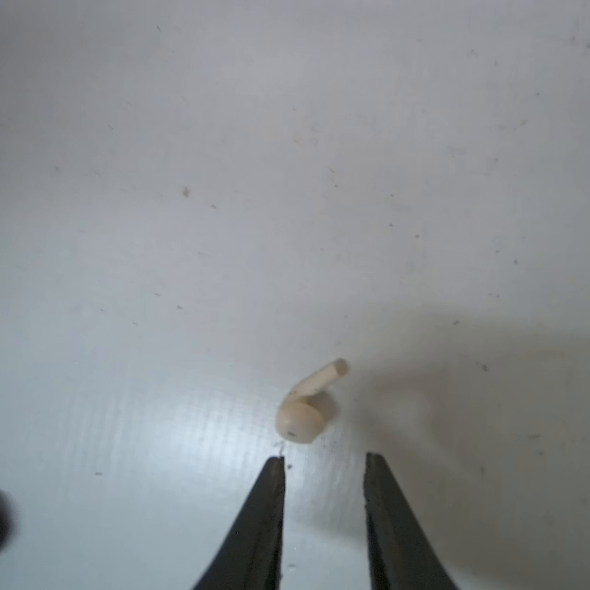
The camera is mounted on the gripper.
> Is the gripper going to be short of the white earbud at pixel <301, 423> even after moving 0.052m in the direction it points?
no
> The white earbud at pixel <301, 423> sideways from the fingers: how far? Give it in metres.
0.008 to the left
